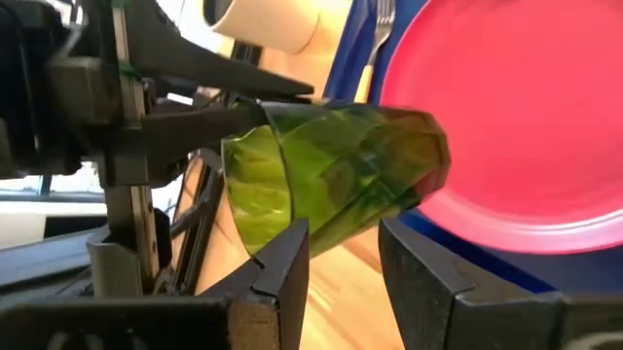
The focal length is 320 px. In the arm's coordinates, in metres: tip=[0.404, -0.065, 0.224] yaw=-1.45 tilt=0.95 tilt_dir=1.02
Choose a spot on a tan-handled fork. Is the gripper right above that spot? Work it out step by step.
Tan-handled fork: at (387, 17)
Spot straight below the gripper: (523, 230)
Offset right in the picture ≈ -0.119 m
Offset up in the picture ≈ 0.251 m
Picture right, in the arm's axes = (cos(yaw), sin(yaw)) = (cos(-1.45), sin(-1.45)) = (0.121, -0.993)
Picture up, in the arm's axes = (-sin(yaw), cos(yaw)) = (0.993, 0.121)
Move = offset right × picture right + offset up × picture up = -0.119 × (0.121, -0.993) + 0.251 × (0.993, 0.121) = (0.235, 0.149) m
Target = tip + move = (0.404, -0.065) + (0.235, 0.149) = (0.639, 0.084) m
Distance to move = √(0.235² + 0.149²) = 0.278 m
Lined up (within 0.02 m)? 0.278 ≥ 0.02, so no
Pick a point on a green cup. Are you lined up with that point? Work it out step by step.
Green cup: at (345, 161)
Spot straight below the gripper: (523, 230)
Offset right in the picture ≈ -0.021 m
Offset up in the picture ≈ 0.031 m
Picture right, in the arm's axes = (cos(yaw), sin(yaw)) = (cos(-1.45), sin(-1.45)) = (0.121, -0.993)
Picture up, in the arm's axes = (-sin(yaw), cos(yaw)) = (0.993, 0.121)
Move = offset right × picture right + offset up × picture up = -0.021 × (0.121, -0.993) + 0.031 × (0.993, 0.121) = (0.028, 0.025) m
Target = tip + move = (0.404, -0.065) + (0.028, 0.025) = (0.432, -0.040) m
Distance to move = √(0.028² + 0.025²) = 0.038 m
Lined up (within 0.02 m)? 0.038 ≥ 0.02, so no
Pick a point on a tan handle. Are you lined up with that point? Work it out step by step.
Tan handle: at (366, 74)
Spot straight below the gripper: (523, 230)
Offset right in the picture ≈ -0.149 m
Offset up in the picture ≈ 0.186 m
Picture right, in the arm's axes = (cos(yaw), sin(yaw)) = (cos(-1.45), sin(-1.45)) = (0.121, -0.993)
Picture up, in the arm's axes = (-sin(yaw), cos(yaw)) = (0.993, 0.121)
Move = offset right × picture right + offset up × picture up = -0.149 × (0.121, -0.993) + 0.186 × (0.993, 0.121) = (0.167, 0.170) m
Target = tip + move = (0.404, -0.065) + (0.167, 0.170) = (0.571, 0.105) m
Distance to move = √(0.167² + 0.170²) = 0.238 m
Lined up (within 0.02 m)? 0.238 ≥ 0.02, so no
